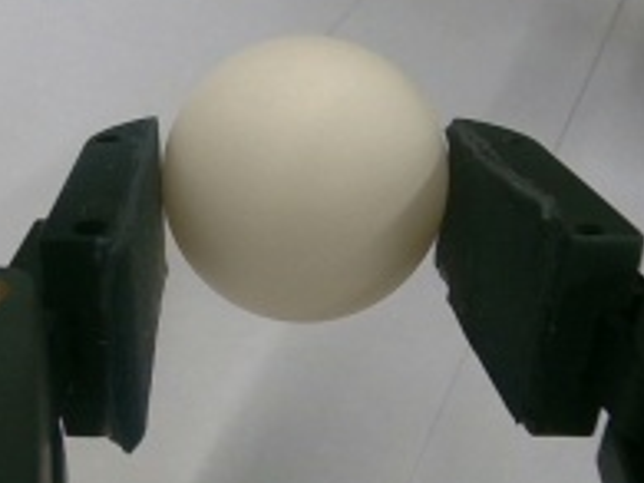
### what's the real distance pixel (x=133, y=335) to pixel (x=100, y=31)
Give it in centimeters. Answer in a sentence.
Pixel (x=133, y=335) and pixel (x=100, y=31) are 19 centimeters apart.

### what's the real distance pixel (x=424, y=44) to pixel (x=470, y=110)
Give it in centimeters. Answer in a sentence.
Pixel (x=424, y=44) and pixel (x=470, y=110) are 4 centimeters apart.

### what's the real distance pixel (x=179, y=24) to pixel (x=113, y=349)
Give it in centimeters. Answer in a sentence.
Pixel (x=179, y=24) and pixel (x=113, y=349) are 20 centimeters apart.

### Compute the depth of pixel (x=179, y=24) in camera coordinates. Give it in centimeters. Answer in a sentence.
Measured from the camera, pixel (x=179, y=24) is 25 centimeters away.

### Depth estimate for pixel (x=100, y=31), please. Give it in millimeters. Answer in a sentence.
Seen from the camera, pixel (x=100, y=31) lies at a depth of 240 millimeters.

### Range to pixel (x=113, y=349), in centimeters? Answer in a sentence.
Pixel (x=113, y=349) is at a depth of 8 centimeters.

